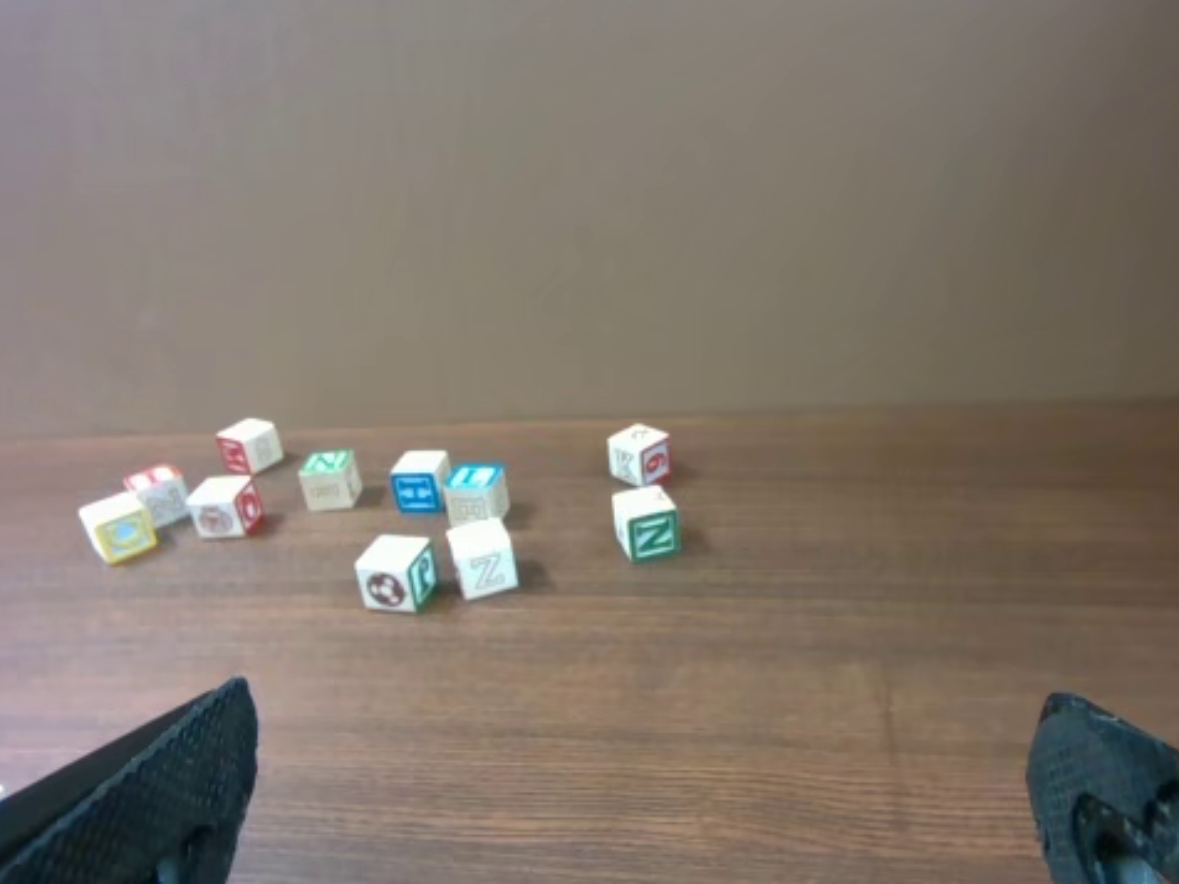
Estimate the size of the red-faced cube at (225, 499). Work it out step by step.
Physical size ≈ 3.8 cm
Edge pixels: (223, 475), (229, 534)
Size in pixels = √((229 - 223)² + (534 - 475)²) = 59 px
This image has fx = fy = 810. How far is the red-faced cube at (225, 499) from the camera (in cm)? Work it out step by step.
Depth = focal length × physical size / size in pixels = 810 × 3.8 / 59 = 52.2 cm
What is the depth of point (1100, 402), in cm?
59.8
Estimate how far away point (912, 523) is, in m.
0.47
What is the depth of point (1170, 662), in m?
0.35
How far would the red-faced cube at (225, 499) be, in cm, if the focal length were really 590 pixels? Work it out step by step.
Depth = focal length × physical size / size in pixels = 590 × 3.8 / 59 = 38.0 cm
